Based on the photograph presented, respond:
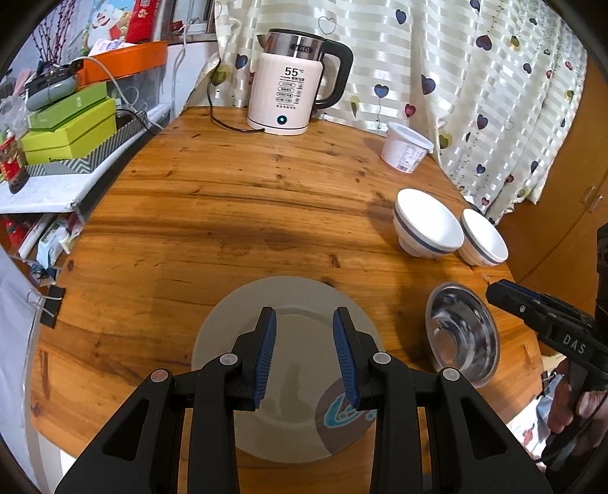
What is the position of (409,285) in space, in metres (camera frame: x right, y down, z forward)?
(0.135, 0.039, 0.271)

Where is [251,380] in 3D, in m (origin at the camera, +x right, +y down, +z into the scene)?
(-0.018, 0.044, 0.072)

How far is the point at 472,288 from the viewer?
298mm

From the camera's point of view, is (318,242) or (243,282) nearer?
(243,282)

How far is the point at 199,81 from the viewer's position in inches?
16.36

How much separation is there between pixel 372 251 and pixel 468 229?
6.62 inches

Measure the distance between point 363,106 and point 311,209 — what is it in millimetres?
515

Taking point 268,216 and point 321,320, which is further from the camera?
point 268,216

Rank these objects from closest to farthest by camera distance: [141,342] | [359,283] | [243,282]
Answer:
[141,342], [243,282], [359,283]

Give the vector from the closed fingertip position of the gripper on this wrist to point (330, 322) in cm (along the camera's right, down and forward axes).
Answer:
(2.5, 2.2, 6.1)

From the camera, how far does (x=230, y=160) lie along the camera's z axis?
1.168 feet

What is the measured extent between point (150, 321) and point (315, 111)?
63.5 cm

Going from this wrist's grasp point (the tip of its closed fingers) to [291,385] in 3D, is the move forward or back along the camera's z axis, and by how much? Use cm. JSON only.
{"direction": "forward", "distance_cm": 2.7}

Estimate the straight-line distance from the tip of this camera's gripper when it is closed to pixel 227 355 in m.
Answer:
0.058

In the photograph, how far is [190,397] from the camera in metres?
0.064

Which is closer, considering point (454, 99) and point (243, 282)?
point (243, 282)

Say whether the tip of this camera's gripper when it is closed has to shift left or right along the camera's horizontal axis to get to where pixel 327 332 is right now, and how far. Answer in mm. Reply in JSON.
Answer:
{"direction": "right", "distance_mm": 21}

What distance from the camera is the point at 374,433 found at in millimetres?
156

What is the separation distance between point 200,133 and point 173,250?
0.313 m

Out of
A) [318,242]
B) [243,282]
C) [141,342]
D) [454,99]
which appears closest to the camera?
[141,342]

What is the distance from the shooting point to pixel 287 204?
1.029ft

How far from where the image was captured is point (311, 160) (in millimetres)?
408

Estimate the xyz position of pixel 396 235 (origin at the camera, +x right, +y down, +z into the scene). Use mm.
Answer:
(140, -29, 327)

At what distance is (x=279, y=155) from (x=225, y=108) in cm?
30.9

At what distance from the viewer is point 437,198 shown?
0.450 meters

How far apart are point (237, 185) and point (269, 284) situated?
18.9 cm

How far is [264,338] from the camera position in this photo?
0.095 meters
